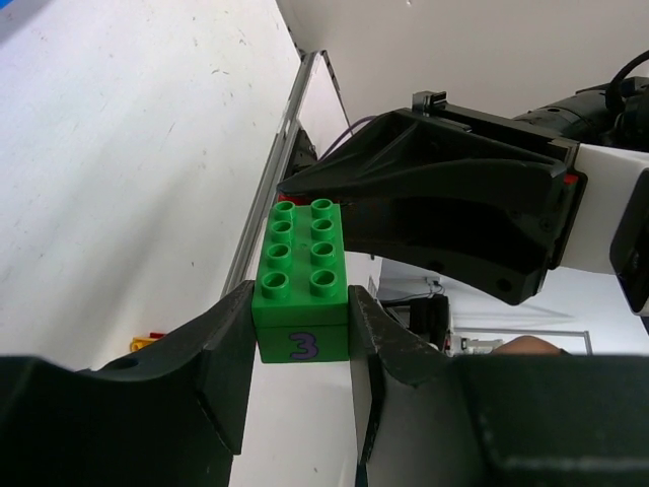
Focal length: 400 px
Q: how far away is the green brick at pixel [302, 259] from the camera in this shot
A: Close to 0.149 metres.
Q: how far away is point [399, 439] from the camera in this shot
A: Close to 0.063 metres.
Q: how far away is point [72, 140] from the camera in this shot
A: Close to 0.298 metres.
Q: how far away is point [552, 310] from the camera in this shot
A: Close to 2.924 metres.
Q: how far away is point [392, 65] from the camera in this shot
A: Close to 0.771 metres.
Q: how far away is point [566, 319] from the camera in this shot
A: Close to 2.964 metres.
